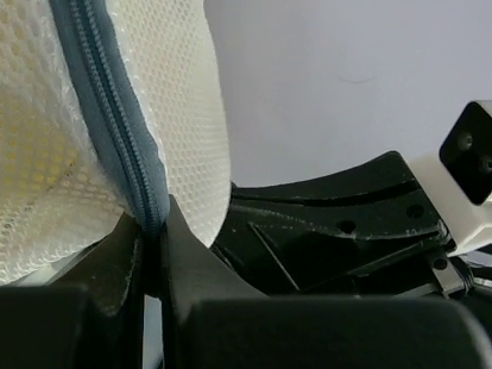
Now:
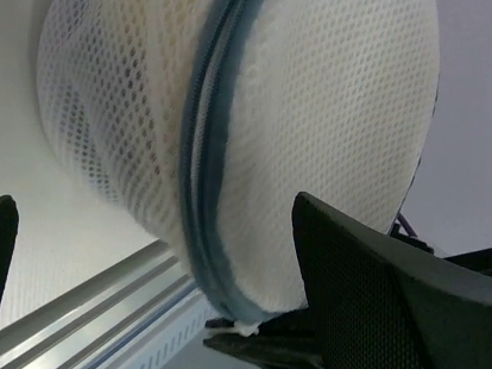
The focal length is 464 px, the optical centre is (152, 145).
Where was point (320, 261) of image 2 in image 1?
on the gripper
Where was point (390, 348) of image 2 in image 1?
on the gripper
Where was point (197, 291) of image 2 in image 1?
hidden
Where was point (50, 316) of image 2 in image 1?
out of view
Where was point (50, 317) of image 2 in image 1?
out of view
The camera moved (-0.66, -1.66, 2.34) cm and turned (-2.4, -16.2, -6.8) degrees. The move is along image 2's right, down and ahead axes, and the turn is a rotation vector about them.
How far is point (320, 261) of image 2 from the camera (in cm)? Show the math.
In image 1: it moves with the camera, so can't triangulate
Depth by eye ≈ 12.0 cm
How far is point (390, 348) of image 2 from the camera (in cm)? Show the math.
In image 1: it moves with the camera, so can't triangulate
Depth by eye ≈ 8.4 cm
